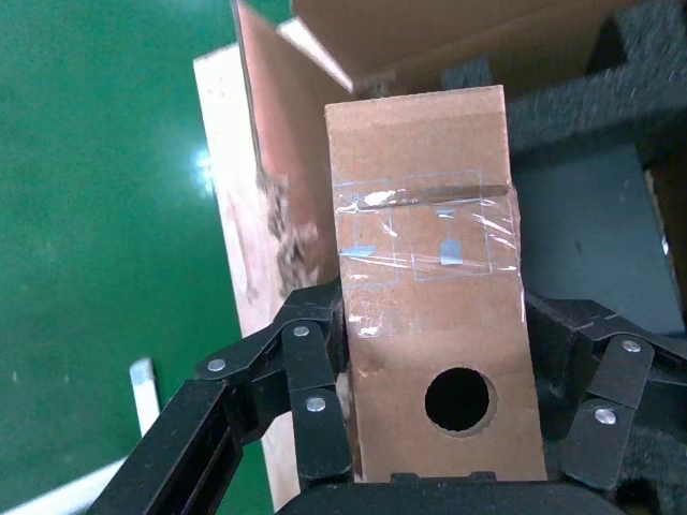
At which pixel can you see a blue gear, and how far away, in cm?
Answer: Not in the image
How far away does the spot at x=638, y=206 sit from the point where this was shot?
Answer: Approx. 28.0 centimetres
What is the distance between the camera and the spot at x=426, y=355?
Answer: Approx. 13.8 centimetres
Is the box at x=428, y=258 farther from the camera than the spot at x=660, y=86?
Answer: Nope
